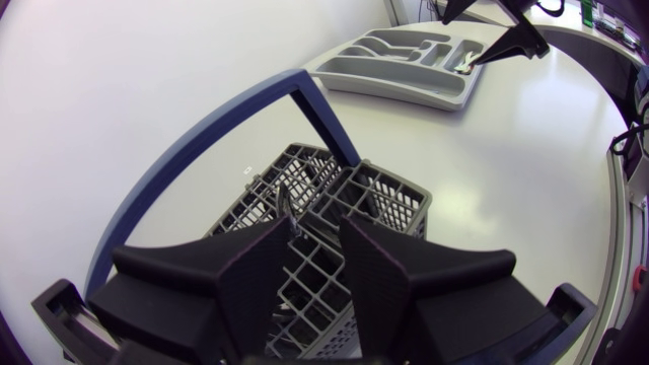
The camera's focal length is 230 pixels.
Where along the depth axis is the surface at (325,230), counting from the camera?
151 mm
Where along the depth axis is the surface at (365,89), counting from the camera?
439 mm
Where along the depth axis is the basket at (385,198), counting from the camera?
147 mm
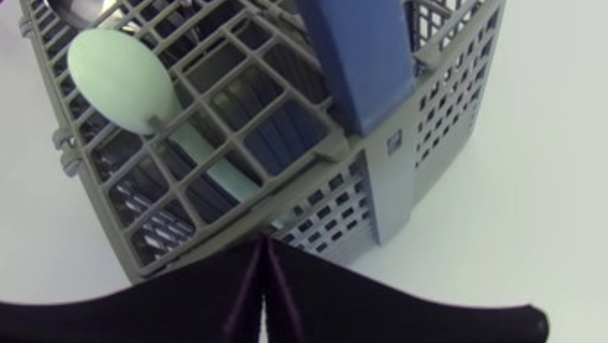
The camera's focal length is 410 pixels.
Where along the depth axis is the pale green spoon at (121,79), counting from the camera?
90 mm
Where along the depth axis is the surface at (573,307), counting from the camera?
163 mm
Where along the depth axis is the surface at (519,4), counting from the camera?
241 mm
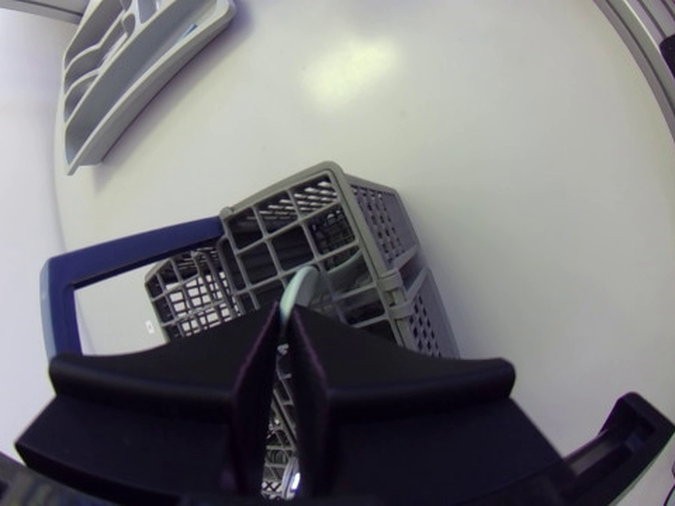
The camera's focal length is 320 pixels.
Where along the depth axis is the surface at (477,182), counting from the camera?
207 mm
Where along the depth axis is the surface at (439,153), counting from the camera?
214 mm
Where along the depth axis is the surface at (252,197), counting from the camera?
135 mm
